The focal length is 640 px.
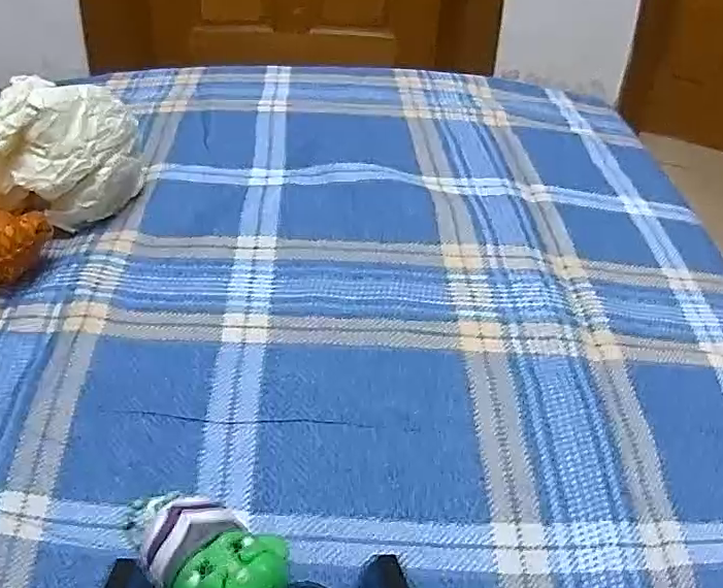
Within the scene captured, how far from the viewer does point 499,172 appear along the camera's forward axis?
0.256 meters

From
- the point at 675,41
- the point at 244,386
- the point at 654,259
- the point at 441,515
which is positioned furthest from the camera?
the point at 675,41

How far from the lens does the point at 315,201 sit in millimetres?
228

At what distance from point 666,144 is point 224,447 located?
6.484 feet

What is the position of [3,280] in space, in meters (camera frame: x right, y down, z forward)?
(-0.113, -0.008, 0.182)

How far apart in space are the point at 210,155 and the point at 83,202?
0.066 meters

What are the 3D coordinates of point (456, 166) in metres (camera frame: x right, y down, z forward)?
(0.039, -0.053, 0.258)

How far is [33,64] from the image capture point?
4.496ft

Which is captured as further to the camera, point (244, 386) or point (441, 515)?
point (244, 386)

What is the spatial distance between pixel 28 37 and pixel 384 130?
1.432 metres

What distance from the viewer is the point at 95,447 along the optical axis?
14.0 centimetres

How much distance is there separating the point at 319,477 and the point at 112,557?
0.050m

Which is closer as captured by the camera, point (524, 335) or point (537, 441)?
point (537, 441)

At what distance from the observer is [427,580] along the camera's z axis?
12.2 centimetres

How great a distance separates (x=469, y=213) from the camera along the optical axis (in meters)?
0.229

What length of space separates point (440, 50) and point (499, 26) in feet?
0.761

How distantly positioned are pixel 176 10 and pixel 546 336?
1661 mm

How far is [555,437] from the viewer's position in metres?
0.155

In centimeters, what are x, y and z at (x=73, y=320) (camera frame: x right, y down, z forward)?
(-8.3, 0.6, 17.2)

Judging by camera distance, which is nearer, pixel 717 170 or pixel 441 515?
pixel 441 515

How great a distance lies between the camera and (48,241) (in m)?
0.204

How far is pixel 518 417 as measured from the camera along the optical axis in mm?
159

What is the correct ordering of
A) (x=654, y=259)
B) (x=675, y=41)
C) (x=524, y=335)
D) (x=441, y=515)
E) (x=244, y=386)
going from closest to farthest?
(x=441, y=515)
(x=244, y=386)
(x=524, y=335)
(x=654, y=259)
(x=675, y=41)
